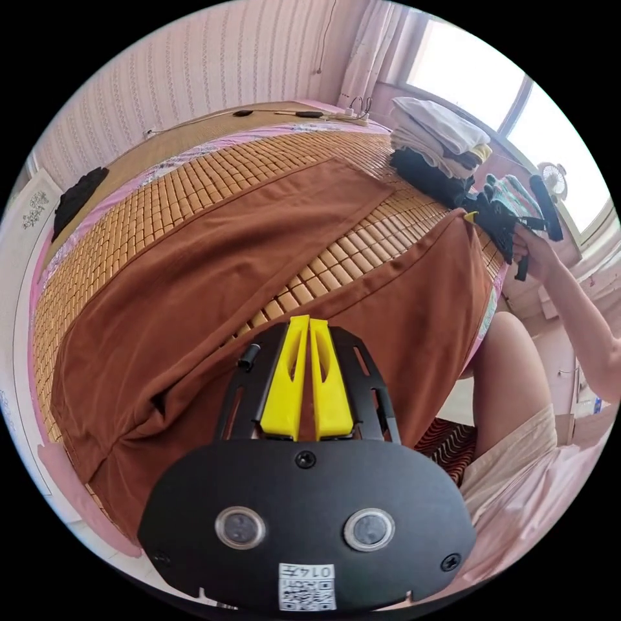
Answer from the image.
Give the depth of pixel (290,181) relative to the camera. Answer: Approx. 35.1 cm.
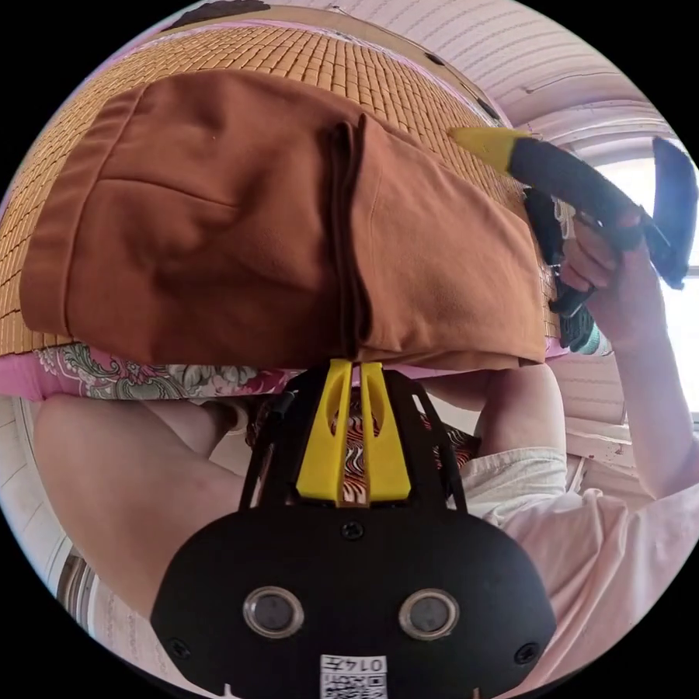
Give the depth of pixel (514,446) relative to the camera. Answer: Approx. 27.7 cm.
